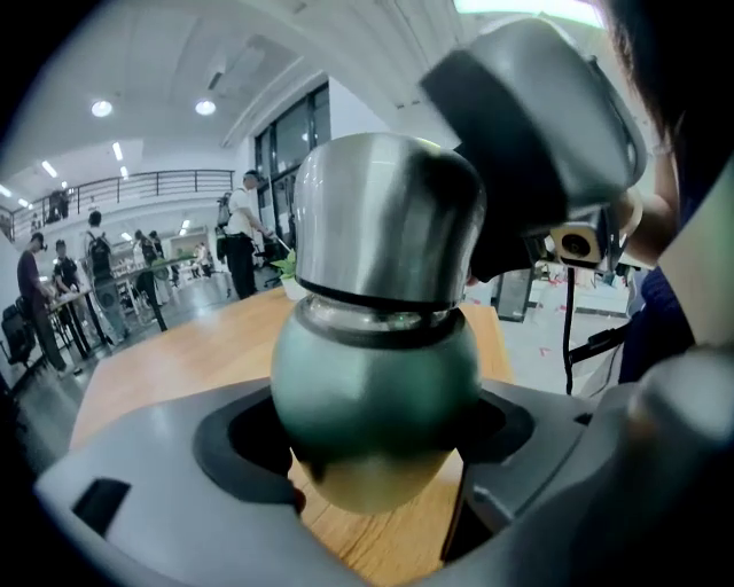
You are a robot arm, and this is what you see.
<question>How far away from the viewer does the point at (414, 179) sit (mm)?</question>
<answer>About 41 millimeters</answer>
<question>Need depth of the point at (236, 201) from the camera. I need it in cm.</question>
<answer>About 150.5 centimeters</answer>
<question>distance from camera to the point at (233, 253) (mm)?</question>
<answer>About 1733 millimeters</answer>
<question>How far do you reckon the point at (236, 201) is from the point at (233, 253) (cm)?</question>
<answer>About 61.4 centimeters</answer>
